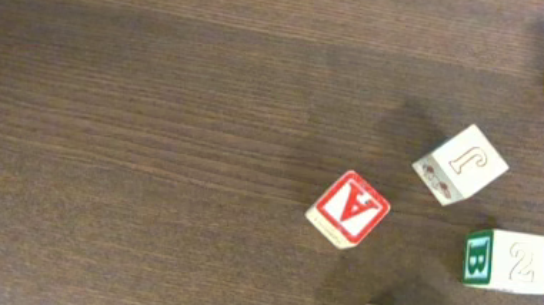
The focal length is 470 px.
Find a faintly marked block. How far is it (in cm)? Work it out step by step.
Location: (466, 164)
Edges: (430, 188), (490, 145)
Apparent span = √((490 - 430)² + (188 - 145)²) = 74 px
Actual span ≈ 3.8 cm
Depth = focal length · actual span / apparent span = 470 · 3.8 / 74 = 24.1 cm
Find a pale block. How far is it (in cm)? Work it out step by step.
Location: (351, 208)
Edges: (324, 235), (371, 188)
Apparent span = √((371 - 324)² + (235 - 188)²) = 66 px
Actual span ≈ 3.6 cm
Depth = focal length · actual span / apparent span = 470 · 3.6 / 66 = 25.6 cm
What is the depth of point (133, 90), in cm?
28.6
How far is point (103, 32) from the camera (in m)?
0.293
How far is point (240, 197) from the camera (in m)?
0.276
